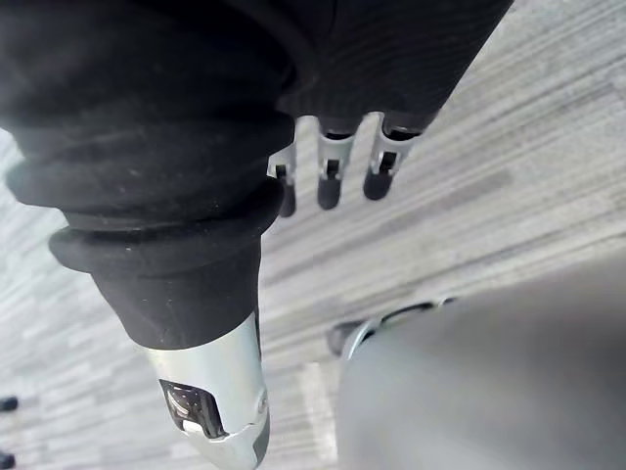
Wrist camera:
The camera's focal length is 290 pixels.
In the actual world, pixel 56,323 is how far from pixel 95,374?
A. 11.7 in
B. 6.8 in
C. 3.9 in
A

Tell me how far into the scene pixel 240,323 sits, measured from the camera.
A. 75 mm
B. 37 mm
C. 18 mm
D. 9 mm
A

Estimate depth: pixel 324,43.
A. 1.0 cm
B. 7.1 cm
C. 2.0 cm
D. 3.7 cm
B

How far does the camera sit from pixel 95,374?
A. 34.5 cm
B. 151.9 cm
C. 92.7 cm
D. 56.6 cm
C

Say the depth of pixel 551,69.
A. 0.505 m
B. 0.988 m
A

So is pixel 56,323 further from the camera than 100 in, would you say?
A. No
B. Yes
A

